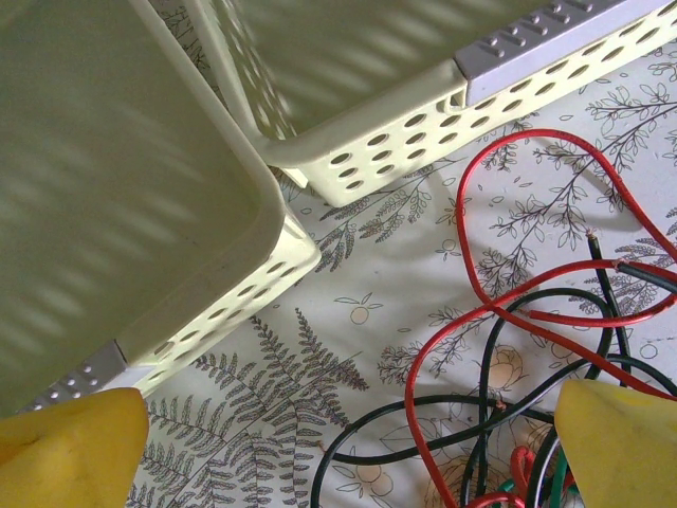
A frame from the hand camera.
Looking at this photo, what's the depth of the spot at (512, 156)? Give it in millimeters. Around 191 mm.
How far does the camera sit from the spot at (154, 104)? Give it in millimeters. It's about 232 mm away.
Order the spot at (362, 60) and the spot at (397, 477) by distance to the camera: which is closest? That's the spot at (397, 477).
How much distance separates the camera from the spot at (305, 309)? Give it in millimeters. Roughly 196 mm from the viewpoint.
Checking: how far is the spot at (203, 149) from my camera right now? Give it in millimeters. Its depth is about 220 mm.
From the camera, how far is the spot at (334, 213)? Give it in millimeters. The depth is 203 mm.
